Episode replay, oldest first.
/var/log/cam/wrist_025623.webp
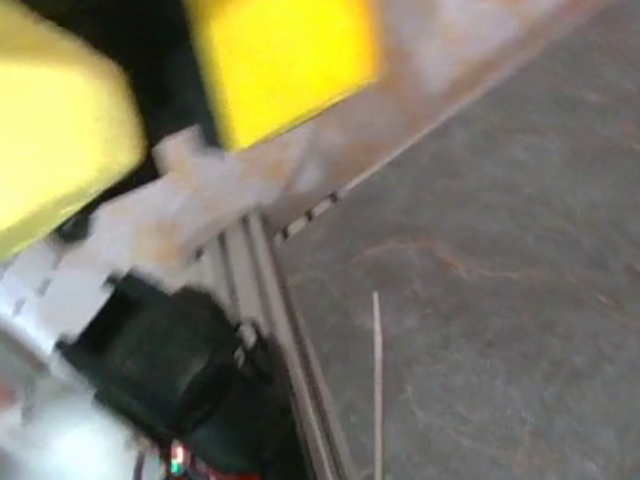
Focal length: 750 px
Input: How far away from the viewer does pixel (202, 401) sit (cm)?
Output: ~43.1 cm
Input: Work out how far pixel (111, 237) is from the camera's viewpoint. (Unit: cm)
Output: ~75.5 cm
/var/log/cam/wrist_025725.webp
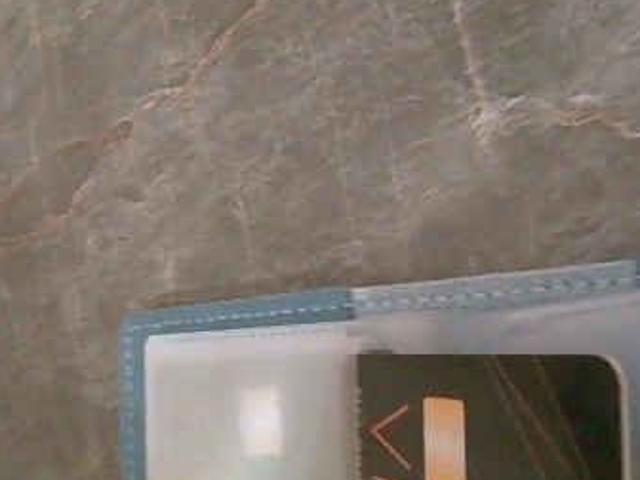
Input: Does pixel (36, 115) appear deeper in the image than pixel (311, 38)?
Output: yes
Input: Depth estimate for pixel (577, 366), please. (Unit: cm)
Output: ~6.3 cm
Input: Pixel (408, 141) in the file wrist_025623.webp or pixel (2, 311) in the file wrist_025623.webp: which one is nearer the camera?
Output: pixel (2, 311) in the file wrist_025623.webp
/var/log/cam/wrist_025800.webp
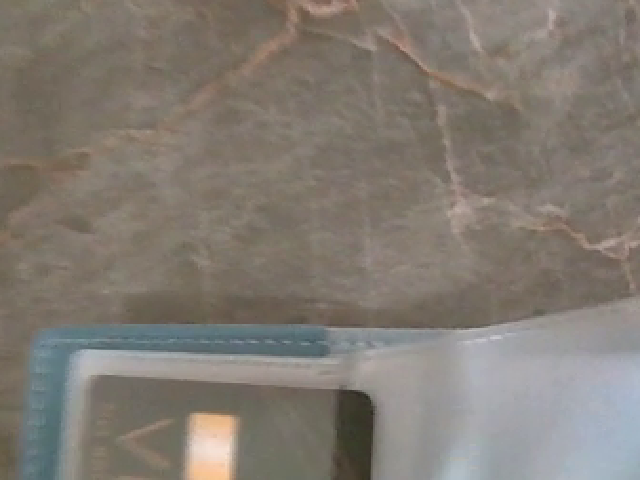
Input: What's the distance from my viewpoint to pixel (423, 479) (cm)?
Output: ~10.1 cm
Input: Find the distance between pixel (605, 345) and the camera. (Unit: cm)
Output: ~10.2 cm
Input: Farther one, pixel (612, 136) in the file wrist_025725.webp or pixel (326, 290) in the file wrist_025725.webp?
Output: pixel (326, 290) in the file wrist_025725.webp
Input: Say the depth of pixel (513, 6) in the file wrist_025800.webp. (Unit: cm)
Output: ~12.7 cm
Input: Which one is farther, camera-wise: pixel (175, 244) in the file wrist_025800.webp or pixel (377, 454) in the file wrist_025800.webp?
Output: pixel (175, 244) in the file wrist_025800.webp
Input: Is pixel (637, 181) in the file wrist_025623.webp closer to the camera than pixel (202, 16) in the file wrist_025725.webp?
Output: no
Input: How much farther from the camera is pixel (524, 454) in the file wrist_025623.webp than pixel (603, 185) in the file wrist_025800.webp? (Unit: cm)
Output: 26.4 cm
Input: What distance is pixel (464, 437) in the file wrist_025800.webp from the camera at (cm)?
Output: ~10.1 cm
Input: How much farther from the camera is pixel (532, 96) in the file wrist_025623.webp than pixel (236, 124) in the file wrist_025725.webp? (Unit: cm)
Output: 46.7 cm
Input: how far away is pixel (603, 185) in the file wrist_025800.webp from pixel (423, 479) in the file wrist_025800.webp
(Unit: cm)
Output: ~5.3 cm
